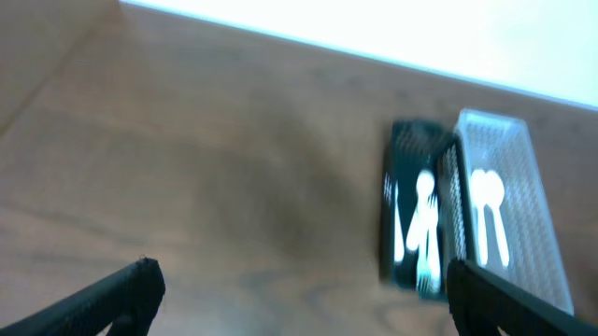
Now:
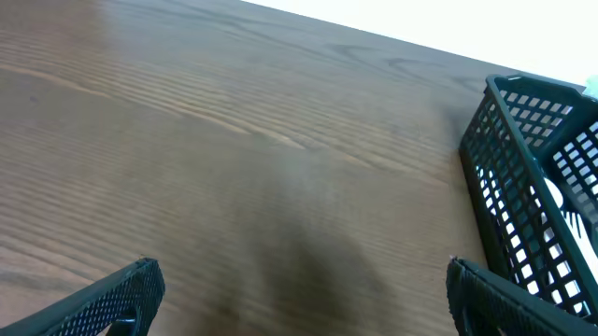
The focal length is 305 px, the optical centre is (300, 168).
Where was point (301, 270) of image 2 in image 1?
[288, 235]
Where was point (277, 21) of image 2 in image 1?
[270, 49]
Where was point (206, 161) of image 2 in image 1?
[238, 180]
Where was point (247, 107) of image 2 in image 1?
[255, 139]
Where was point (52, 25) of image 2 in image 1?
[123, 81]
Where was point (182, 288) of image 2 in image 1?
[237, 247]
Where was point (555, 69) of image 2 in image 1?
[476, 76]
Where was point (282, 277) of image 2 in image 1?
[280, 239]
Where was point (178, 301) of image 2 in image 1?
[236, 252]
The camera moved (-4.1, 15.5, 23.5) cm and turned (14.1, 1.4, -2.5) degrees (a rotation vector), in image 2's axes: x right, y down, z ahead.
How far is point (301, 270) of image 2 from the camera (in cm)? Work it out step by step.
Same point in image 1: (288, 235)
Lens distortion: small
Corrected for the turn = (288, 235) rotated by (-14.1, -1.4, 2.5) degrees = (274, 319)
Parallax in y = 319 - 270 = 49 px
Pixels from centre = 319 - 168 = 151 px
Depth = (focal length · move down - pixels from centre · move ahead) / parallax = (305 · 15.5 - 151 · 23.5) / 49 = (4727.5 - 3548.5) / 49 = 1179 / 49 = 24.1 cm
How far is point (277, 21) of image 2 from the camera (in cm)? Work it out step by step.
Same point in image 1: (270, 49)
Lens distortion: small
Corrected for the turn = (270, 49) rotated by (-14.1, -1.4, 2.5) degrees = (268, 128)
Parallax in y = 128 - 21 = 107 px
Pixels from centre = 128 - 168 = -40 px
Depth = (focal length · move down - pixels from centre · move ahead) / parallax = (305 · 15.5 - (-40) · 23.5) / 107 = (4727.5 - (-940)) / 107 = 5667.5 / 107 = 53.0 cm
